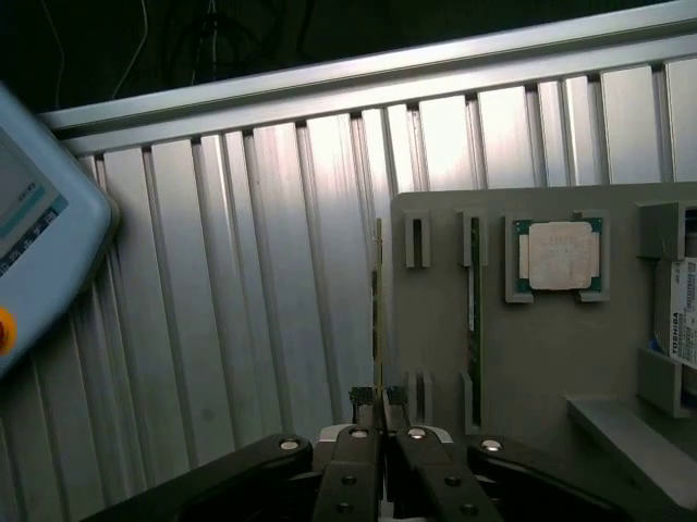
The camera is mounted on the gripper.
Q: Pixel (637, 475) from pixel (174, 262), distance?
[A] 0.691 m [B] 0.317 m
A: B
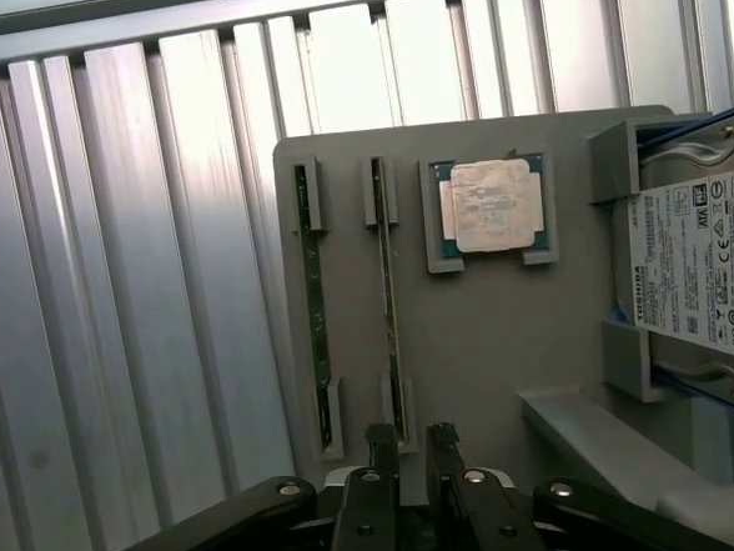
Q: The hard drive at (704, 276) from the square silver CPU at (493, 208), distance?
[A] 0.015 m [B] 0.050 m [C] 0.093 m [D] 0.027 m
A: C
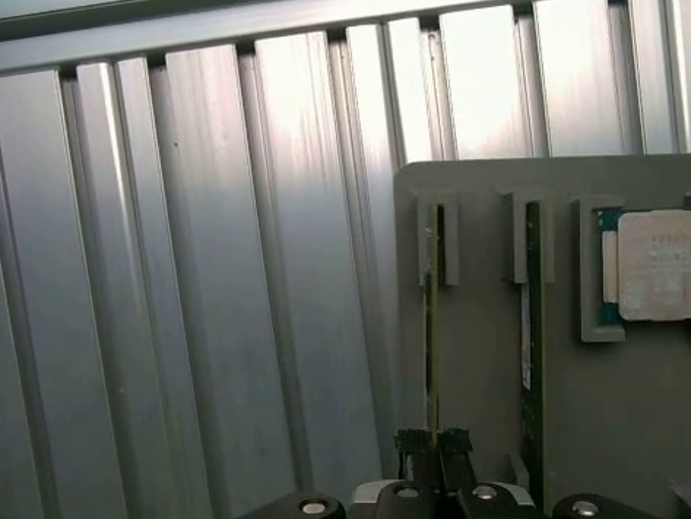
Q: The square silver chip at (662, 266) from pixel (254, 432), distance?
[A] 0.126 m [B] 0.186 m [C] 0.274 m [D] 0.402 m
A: B
